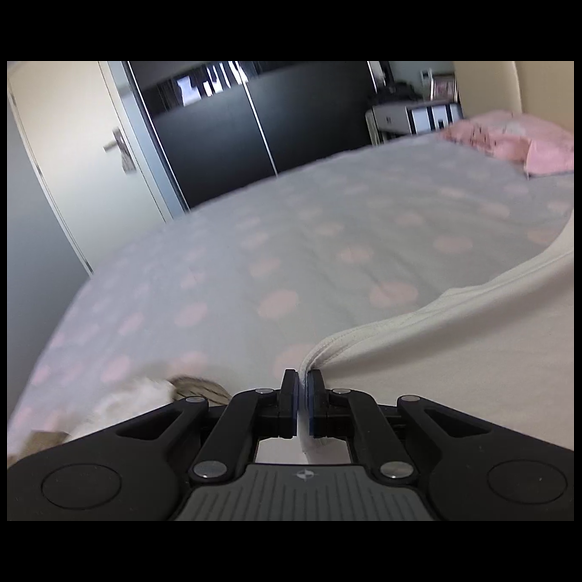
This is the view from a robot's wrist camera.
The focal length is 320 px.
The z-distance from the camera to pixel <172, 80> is 1.698 metres.
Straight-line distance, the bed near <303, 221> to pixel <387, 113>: 1.293 metres.
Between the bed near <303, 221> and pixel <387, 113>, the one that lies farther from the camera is pixel <387, 113>.
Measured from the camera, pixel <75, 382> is 0.535 metres away.
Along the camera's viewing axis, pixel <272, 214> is 0.908 metres out.
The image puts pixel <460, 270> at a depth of 0.451 metres.
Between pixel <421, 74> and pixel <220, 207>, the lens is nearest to pixel <220, 207>.
